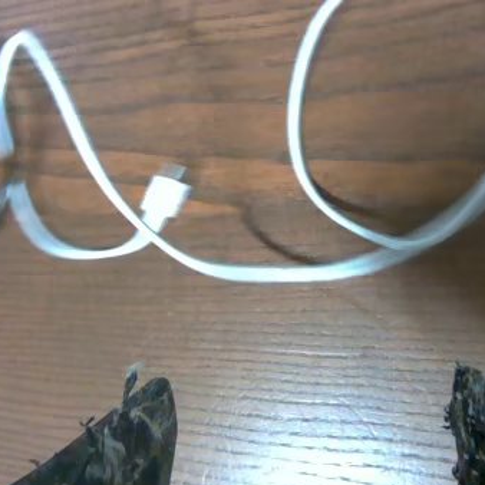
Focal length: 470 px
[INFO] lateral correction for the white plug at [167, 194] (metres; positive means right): -0.061
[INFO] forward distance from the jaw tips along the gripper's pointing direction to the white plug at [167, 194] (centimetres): 12.8
